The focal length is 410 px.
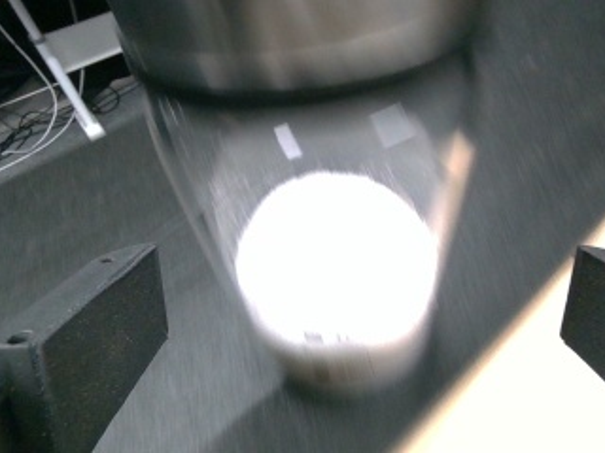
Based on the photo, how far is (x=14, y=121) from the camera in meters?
1.72

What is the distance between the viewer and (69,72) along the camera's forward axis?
1625 millimetres

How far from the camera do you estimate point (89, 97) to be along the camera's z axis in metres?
1.75

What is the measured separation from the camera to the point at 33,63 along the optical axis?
64.98 inches

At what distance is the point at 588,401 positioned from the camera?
0.865 ft
